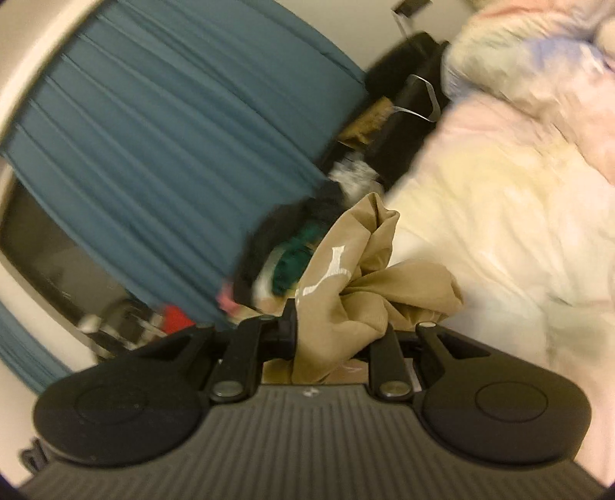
Query: Who's closer to the camera, the surface at [353, 112] or the surface at [352, 12]?
Result: The surface at [352, 12], I think.
Query: Camera distance of the surface at [177, 194], in cm?
Result: Approximately 130.4 cm.
Query: How much further away from here is the teal curtain seen at [154, 135] than the surface at [515, 330], in cm?
Result: Estimated 103.2 cm.
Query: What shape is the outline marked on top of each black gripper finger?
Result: Oval
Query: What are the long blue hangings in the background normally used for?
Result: Covering a window
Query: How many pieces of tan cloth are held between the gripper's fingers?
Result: There is one piece of tan cloth.
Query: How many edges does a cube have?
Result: A cube has twelve edges.
Query: Tell me: the surface at [439, 167] or the surface at [362, 130], which is nearer the camera?
Result: The surface at [439, 167], it seems.
